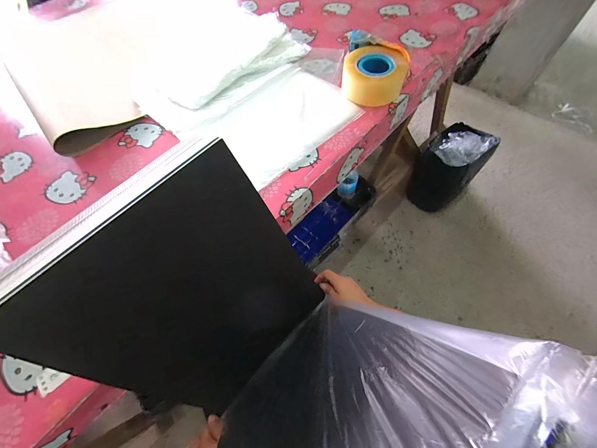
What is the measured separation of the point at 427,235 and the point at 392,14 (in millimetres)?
941

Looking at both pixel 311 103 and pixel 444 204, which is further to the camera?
pixel 444 204

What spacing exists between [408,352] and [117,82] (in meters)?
0.77

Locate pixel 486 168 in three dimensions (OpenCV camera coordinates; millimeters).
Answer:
(1021, -300, 1400)

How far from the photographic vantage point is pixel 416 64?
598 millimetres

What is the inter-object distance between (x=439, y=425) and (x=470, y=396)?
0.03 m

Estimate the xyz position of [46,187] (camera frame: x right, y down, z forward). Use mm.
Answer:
(-471, -69, 482)

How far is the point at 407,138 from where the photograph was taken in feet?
3.86

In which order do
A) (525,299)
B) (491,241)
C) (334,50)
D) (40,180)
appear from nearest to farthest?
(40,180) < (334,50) < (525,299) < (491,241)

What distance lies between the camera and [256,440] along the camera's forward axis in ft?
1.21

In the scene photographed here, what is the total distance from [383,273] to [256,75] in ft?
3.24

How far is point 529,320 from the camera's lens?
1076mm

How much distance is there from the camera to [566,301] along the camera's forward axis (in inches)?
42.17

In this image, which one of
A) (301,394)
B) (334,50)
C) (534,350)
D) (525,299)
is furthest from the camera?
(525,299)

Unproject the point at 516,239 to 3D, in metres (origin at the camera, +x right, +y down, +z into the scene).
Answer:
(1.039, 0.072, 1.226)

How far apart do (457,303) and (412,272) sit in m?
0.22

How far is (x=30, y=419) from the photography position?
0.32 meters

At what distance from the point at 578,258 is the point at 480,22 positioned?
42.25 inches

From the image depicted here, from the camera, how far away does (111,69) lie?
61.8 cm

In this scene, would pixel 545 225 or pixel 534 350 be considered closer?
pixel 534 350

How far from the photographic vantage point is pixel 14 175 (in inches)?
19.76

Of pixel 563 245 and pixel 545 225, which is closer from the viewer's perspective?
pixel 563 245

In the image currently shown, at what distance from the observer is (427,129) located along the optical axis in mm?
1569
